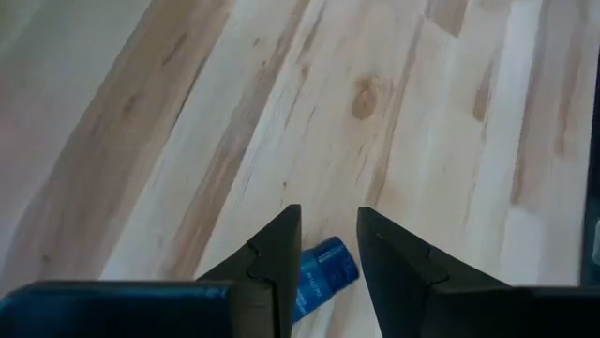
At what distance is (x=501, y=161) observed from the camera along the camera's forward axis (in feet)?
0.87

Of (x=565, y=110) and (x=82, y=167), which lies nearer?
(x=82, y=167)

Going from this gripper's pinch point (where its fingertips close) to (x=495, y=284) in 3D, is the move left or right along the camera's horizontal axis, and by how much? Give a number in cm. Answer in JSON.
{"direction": "right", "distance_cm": 2.6}

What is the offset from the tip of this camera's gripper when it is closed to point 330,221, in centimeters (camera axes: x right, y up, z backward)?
(0.9, -1.3, -9.3)

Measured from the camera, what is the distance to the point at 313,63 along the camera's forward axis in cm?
21.5

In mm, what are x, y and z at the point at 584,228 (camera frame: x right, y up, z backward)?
(270, -54, -288)

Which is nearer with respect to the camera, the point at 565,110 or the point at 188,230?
the point at 188,230

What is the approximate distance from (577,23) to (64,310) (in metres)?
0.48

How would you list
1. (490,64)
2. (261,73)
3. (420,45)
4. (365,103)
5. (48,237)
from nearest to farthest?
1. (48,237)
2. (261,73)
3. (365,103)
4. (420,45)
5. (490,64)

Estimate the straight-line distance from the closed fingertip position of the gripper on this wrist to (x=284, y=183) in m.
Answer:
0.09

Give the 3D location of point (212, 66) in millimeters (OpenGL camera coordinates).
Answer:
(-57, 67, -191)

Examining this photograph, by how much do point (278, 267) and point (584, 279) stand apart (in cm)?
34.8

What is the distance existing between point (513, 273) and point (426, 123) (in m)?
0.14

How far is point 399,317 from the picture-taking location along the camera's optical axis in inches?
2.82

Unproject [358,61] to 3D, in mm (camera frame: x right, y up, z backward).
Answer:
(43, 83, -228)

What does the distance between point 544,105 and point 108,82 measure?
1.213ft

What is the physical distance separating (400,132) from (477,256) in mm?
117

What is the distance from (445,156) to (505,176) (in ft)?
0.22

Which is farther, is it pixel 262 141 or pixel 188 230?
pixel 262 141

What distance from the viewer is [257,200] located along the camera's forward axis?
18.9 cm

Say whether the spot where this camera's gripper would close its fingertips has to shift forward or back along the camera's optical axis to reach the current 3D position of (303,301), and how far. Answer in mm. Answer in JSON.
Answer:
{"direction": "forward", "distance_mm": 54}

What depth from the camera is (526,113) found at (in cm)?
28.5

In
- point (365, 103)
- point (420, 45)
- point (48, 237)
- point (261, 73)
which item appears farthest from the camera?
point (420, 45)

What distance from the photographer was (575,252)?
27.9 cm

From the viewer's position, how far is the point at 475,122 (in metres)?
0.26

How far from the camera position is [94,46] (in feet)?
0.56

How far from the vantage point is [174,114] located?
0.18 metres
